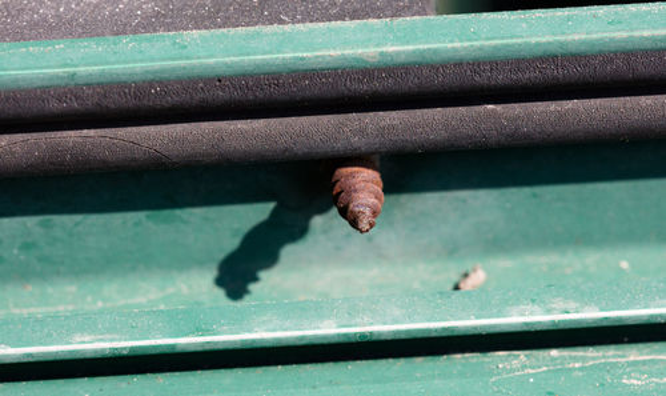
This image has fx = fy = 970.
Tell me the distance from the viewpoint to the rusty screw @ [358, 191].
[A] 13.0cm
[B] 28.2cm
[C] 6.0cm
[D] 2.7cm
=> A
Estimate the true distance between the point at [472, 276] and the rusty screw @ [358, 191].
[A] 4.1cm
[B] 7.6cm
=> A
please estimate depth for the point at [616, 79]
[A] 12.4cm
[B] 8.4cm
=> A
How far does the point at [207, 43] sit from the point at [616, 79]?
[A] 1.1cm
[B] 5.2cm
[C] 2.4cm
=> B
